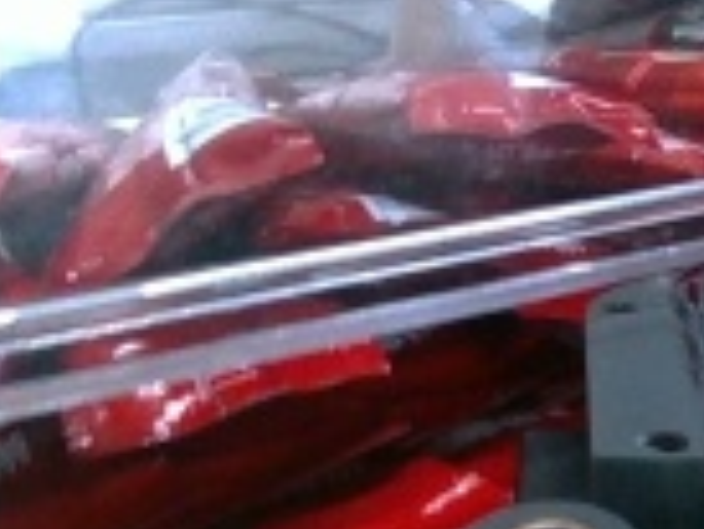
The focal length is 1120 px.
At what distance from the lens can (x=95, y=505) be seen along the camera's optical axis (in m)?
0.099

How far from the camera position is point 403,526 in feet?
0.350

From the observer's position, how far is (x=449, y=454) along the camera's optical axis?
0.102 meters

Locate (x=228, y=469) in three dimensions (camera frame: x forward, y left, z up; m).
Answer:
(0.104, 0.011, -0.019)

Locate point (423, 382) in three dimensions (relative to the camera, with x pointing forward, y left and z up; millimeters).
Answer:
(103, -7, -11)

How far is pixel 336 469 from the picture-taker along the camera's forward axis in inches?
4.35

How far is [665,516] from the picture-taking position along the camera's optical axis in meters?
0.081

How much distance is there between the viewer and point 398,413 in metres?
0.103

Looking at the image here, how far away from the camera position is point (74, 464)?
98 millimetres

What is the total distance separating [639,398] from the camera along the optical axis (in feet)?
0.299

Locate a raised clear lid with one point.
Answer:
(557, 105)
